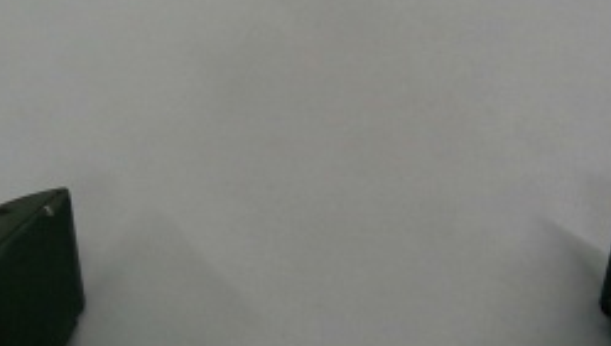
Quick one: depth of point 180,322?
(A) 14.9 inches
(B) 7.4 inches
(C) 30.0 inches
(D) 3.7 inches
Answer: (D) 3.7 inches
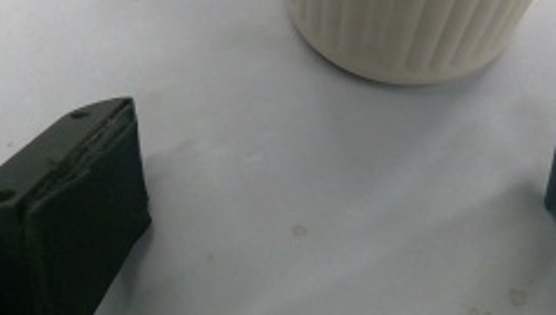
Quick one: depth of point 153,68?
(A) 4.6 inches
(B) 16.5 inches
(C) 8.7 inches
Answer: (A) 4.6 inches
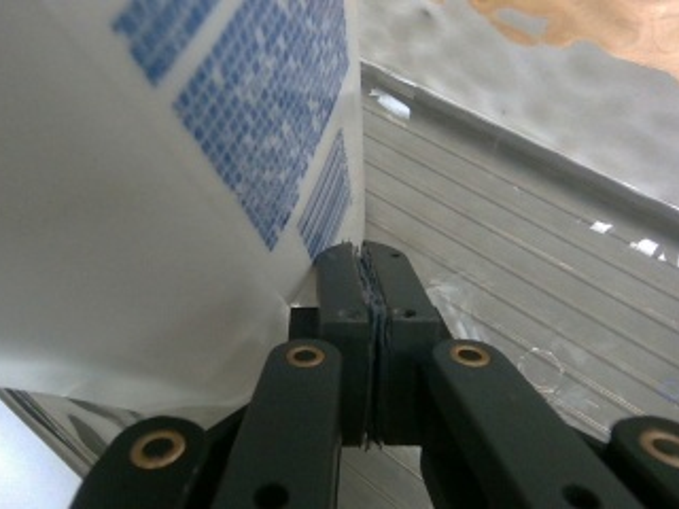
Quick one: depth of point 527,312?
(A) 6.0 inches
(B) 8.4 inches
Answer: (A) 6.0 inches
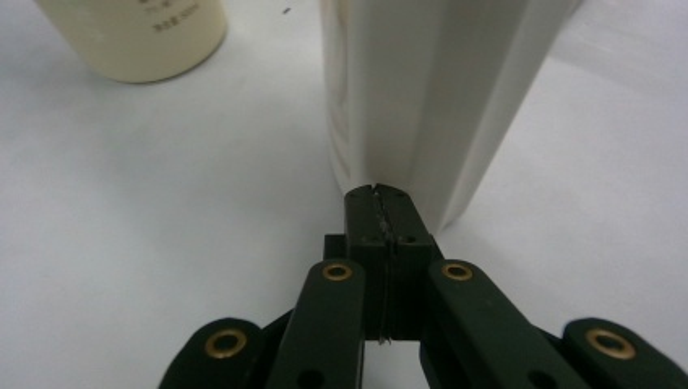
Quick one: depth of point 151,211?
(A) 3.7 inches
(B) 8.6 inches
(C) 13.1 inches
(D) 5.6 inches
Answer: (D) 5.6 inches
